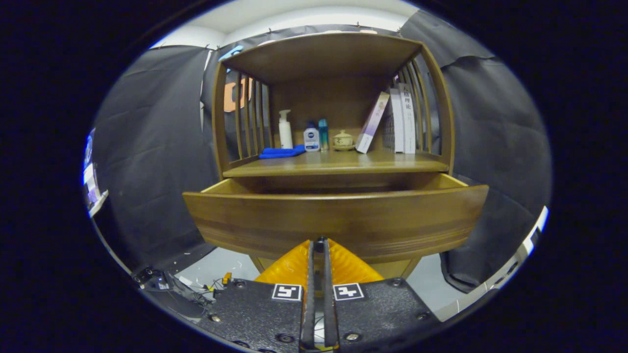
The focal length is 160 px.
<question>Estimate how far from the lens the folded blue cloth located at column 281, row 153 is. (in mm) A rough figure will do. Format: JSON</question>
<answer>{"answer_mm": 518}</answer>
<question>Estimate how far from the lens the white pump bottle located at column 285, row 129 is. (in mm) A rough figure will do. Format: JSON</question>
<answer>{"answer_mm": 553}</answer>
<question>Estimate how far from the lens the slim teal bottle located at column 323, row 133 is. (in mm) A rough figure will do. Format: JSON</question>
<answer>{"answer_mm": 586}</answer>
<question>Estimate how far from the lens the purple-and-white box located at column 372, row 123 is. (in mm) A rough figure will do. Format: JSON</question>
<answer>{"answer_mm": 435}</answer>
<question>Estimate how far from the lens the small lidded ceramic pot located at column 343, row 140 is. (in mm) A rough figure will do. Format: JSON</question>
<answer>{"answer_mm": 544}</answer>
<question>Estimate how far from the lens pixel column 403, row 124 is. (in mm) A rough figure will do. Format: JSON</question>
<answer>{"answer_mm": 404}</answer>
